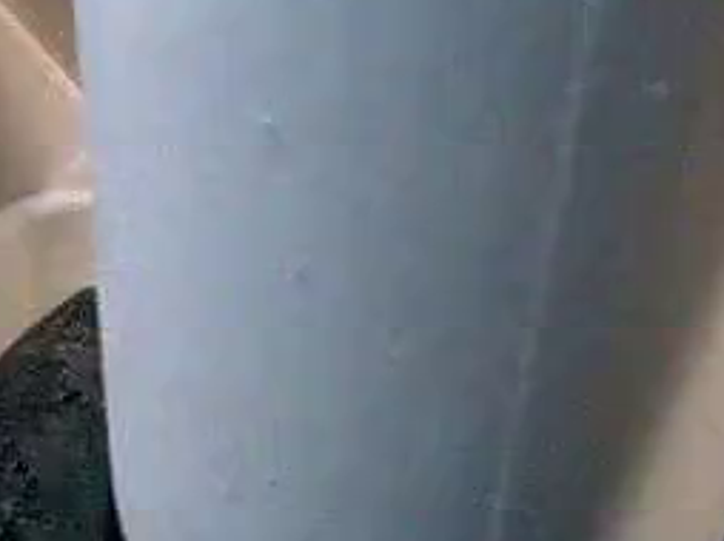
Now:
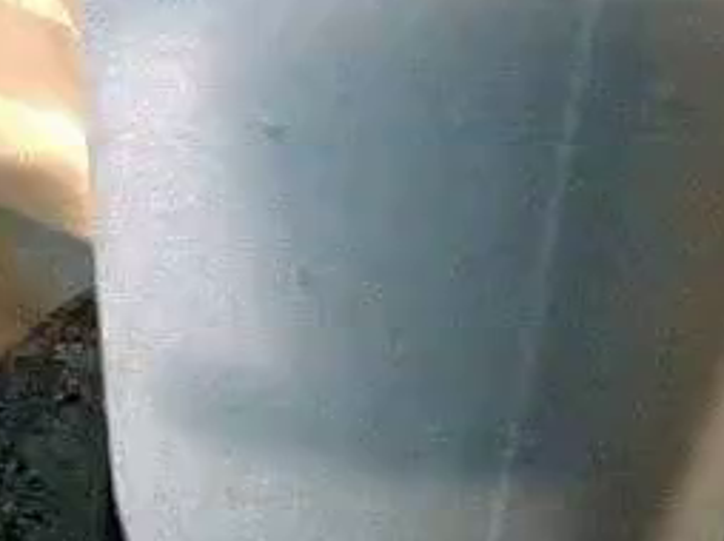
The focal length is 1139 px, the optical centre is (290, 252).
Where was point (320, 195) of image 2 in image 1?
moved
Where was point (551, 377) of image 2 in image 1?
on the gripper
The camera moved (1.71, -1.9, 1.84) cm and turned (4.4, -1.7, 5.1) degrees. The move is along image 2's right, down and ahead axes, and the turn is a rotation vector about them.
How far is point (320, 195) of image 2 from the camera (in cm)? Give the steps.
In image 1: it moved, so can't triangulate
Depth by eye ≈ 5.2 cm
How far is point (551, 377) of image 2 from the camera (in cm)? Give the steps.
In image 1: it moves with the camera, so can't triangulate
Depth by eye ≈ 5.5 cm
